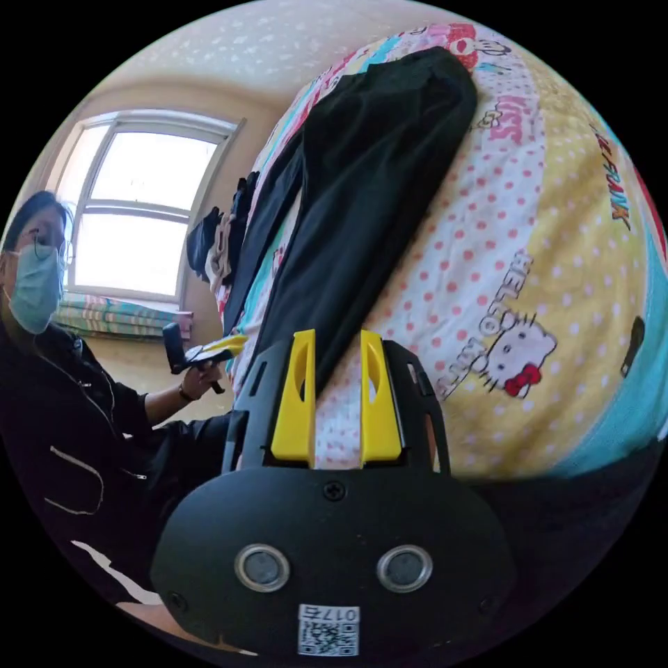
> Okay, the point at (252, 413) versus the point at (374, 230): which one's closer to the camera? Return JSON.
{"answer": "point at (252, 413)"}
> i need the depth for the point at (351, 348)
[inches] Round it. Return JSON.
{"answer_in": 7}
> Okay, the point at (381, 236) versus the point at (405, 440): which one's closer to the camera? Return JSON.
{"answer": "point at (405, 440)"}
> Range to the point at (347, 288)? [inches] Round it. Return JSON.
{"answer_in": 6}
